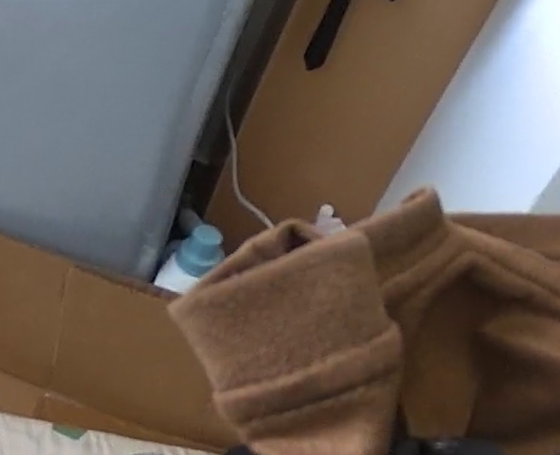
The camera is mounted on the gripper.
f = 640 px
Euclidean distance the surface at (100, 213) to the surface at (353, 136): 15 in
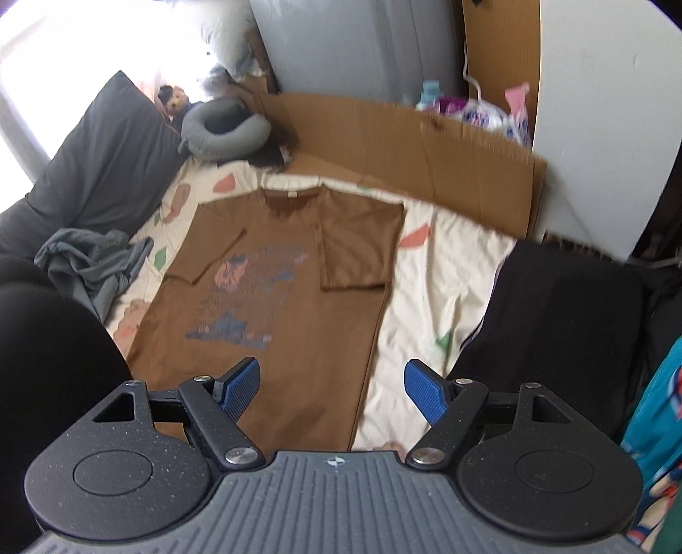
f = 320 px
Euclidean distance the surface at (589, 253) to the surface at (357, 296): 16 in
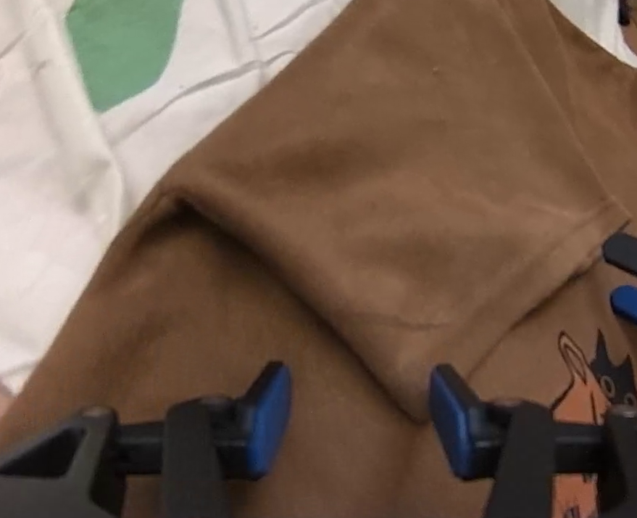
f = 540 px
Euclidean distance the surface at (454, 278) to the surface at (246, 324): 3 in
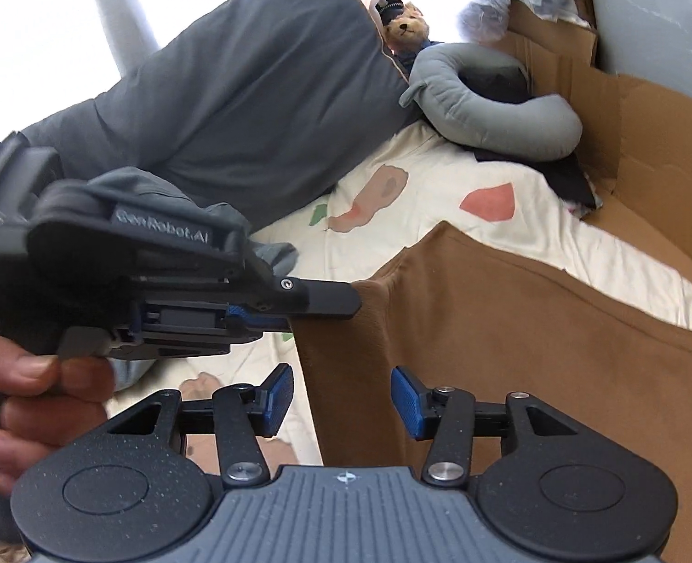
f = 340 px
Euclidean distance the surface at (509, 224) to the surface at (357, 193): 10 in
